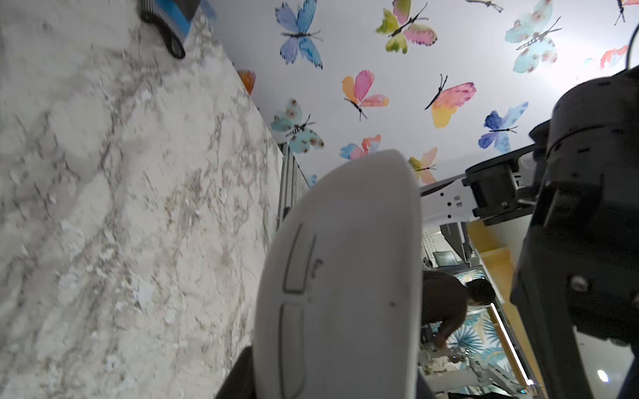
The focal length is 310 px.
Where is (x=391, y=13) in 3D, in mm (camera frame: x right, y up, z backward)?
(147, 356, -616)

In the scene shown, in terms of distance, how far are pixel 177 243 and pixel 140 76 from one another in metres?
0.17

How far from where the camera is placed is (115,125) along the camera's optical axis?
0.937ft

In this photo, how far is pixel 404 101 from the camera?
29.11 inches

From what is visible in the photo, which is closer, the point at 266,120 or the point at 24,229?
the point at 24,229

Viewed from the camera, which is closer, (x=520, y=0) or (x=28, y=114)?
(x=28, y=114)

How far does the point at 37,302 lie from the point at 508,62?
861mm

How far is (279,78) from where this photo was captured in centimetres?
69.0

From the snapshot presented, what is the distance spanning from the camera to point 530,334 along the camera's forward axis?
13.8 cm

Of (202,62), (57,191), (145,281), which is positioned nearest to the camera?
(57,191)

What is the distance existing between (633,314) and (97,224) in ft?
1.06

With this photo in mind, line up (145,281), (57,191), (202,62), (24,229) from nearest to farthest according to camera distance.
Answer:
1. (24,229)
2. (57,191)
3. (145,281)
4. (202,62)

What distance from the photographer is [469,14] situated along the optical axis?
0.62m

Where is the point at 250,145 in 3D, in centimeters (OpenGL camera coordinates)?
(-12.6, 9.3, -56.5)

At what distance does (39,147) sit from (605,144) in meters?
0.35

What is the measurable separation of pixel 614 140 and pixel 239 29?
634 mm

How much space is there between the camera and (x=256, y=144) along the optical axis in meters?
0.59

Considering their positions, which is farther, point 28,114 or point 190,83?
point 190,83

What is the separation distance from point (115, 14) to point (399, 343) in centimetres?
40.5

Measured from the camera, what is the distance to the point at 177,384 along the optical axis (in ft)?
0.92

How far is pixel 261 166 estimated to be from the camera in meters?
0.59

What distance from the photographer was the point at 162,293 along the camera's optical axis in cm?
29.1

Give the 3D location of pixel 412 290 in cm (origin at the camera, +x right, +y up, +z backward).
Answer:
(1.9, -1.8, -6.5)
